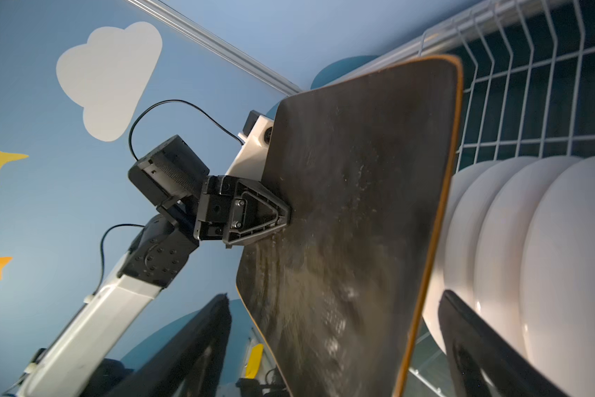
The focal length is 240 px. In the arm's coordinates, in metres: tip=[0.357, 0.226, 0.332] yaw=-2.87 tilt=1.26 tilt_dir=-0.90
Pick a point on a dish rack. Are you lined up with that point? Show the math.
Dish rack: at (568, 111)
Where the gripper would land, going straight down: (399, 310)
Gap right in the image ≈ 0.117 m
Gap up in the image ≈ 0.208 m
Image right, in the arm's axes = (cos(yaw), sin(yaw)) = (cos(-2.87), sin(-2.87)) = (-0.963, -0.268)
Image up, in the arm's axes = (-sin(yaw), cos(yaw)) = (0.268, -0.963)
Move = gap right · image right + gap up · image up = 0.117 · (-0.963, -0.268) + 0.208 · (0.268, -0.963) = (-0.057, -0.232) m
Target = tip + move = (0.357, 0.226) + (-0.057, -0.232) = (0.300, -0.006) m
Length of the move = √((-0.057)² + (-0.232)²) = 0.239 m
Lined up (within 0.02 m)? 0.239 ≥ 0.02, so no
